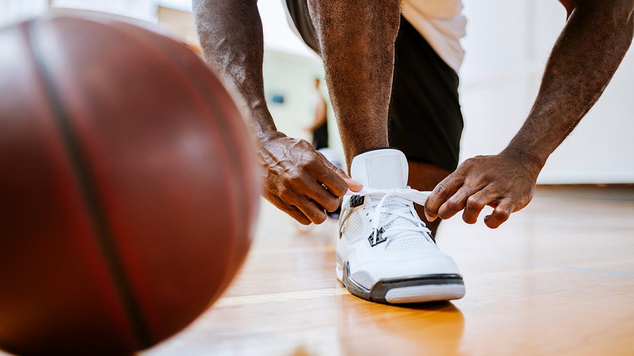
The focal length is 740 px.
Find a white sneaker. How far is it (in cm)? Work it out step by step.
Location: (390, 237)
Edges: (361, 154), (414, 302)
Size in the image = √((414 - 361)² + (302 - 154)²) = 157 px
Physical size ≈ 18.0 cm
Distance from the camera = focal length × physical size / size in the image = 740 × 18.0 / 157 = 84.8 cm
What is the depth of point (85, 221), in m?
0.549
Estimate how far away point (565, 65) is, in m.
1.035
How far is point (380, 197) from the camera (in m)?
0.877
